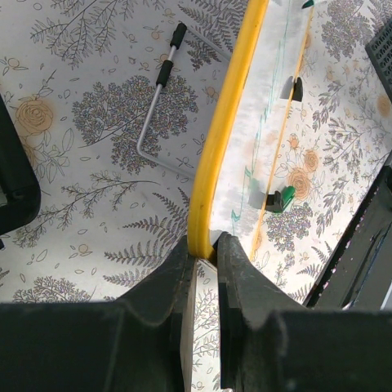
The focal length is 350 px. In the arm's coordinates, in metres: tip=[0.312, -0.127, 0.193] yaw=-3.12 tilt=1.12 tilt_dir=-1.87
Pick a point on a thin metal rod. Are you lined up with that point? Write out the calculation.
Thin metal rod: pixel (158, 90)
Going straight down, the gripper lands at: (95, 247)
Error right in the image ~ 0.049 m
Error up in the image ~ 0.154 m
Image right, in the arm's axes = (cos(yaw), sin(yaw)) = (cos(-3.12), sin(-3.12)) = (-1.000, -0.022)
Image up, in the arm's axes = (-sin(yaw), cos(yaw)) = (0.022, -1.000)
Move = error right * image right + error up * image up = 0.049 * (-1.000, -0.022) + 0.154 * (0.022, -1.000) = (-0.046, -0.155) m
New position = tip + move = (0.312, -0.127) + (-0.046, -0.155) = (0.266, -0.282) m
Distance to move = sqrt((-0.046)**2 + (-0.155)**2) = 0.162 m
Lined up (within 0.02 m)? 0.162 >= 0.02, so no
